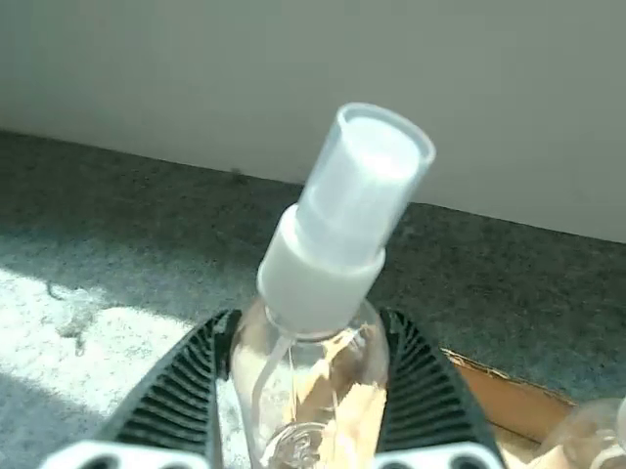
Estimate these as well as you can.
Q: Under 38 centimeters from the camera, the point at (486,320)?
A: yep
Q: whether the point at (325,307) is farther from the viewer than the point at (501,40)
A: nope
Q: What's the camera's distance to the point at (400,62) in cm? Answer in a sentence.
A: In camera coordinates, the point at (400,62) has a depth of 27.7 centimeters.
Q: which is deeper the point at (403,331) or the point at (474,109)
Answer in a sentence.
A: Ranking the point at (403,331) and the point at (474,109) by depth, the farther comes out as the point at (474,109).
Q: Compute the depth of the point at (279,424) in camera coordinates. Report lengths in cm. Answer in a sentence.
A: The z-distance from the camera to the point at (279,424) is 11.4 centimeters.
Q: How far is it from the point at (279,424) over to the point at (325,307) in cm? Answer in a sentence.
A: The distance from the point at (279,424) to the point at (325,307) is 3.7 centimeters.
